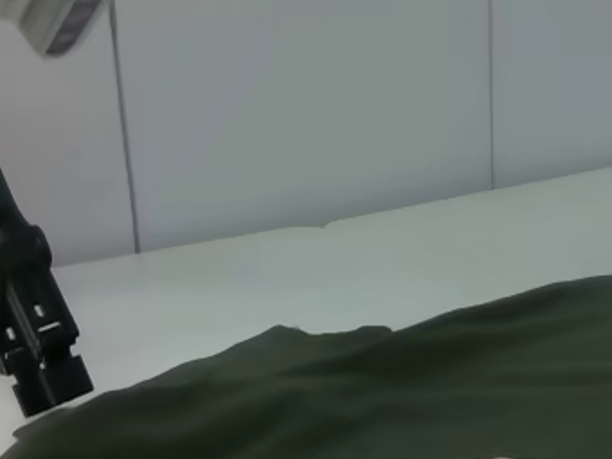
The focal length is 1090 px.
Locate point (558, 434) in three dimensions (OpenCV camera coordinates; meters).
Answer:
(0.115, 0.093, 0.486)

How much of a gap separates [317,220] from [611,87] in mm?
389

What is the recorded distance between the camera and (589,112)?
3.859 feet

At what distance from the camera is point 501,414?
51.4 cm

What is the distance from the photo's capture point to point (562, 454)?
46.7 cm

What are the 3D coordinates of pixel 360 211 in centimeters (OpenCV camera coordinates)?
(5.3, -1.8, 105.2)

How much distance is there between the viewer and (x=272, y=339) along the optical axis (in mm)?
618

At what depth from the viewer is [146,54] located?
92.9 centimetres

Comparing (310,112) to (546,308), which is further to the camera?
(310,112)

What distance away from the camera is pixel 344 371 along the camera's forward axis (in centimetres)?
56.3

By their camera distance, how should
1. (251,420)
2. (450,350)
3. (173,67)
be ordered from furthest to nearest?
(173,67) > (450,350) > (251,420)

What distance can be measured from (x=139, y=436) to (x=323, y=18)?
1.950 ft

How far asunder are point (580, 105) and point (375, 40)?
0.896 ft

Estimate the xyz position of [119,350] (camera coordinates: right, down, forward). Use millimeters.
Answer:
(-111, 73, 668)

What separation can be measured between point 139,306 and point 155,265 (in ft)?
0.39

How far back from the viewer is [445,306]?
71.1 centimetres

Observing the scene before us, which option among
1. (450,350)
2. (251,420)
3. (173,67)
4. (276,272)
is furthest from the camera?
(173,67)

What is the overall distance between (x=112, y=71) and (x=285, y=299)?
281 millimetres

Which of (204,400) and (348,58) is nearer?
(204,400)

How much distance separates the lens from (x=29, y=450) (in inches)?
18.66

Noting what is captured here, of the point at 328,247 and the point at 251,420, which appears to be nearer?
the point at 251,420

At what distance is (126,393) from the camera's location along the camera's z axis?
1.701ft

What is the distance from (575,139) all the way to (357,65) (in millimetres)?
290
